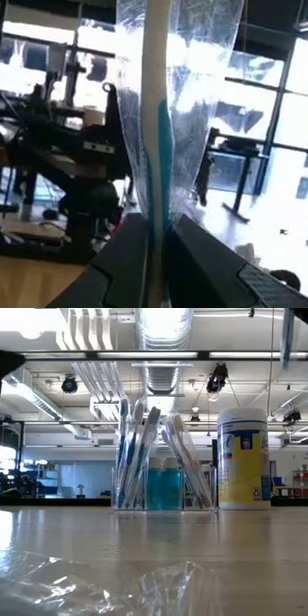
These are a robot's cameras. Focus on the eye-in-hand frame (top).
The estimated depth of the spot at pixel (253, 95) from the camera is 476 centimetres.
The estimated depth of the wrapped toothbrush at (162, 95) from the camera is 9 centimetres.
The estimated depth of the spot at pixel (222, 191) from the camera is 475 centimetres.
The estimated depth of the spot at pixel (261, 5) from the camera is 464 centimetres.
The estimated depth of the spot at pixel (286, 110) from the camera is 484 centimetres.
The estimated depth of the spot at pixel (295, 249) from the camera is 364 centimetres.
